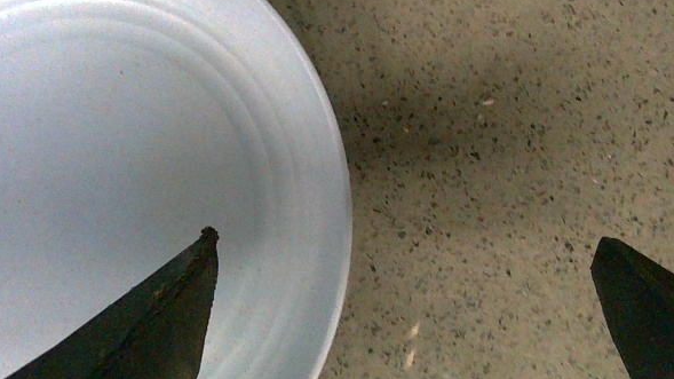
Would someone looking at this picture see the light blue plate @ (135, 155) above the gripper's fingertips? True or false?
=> True.
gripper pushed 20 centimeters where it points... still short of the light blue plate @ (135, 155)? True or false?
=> False.
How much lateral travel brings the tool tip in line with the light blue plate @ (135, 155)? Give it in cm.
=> Should be 9.2 centimeters to the left.
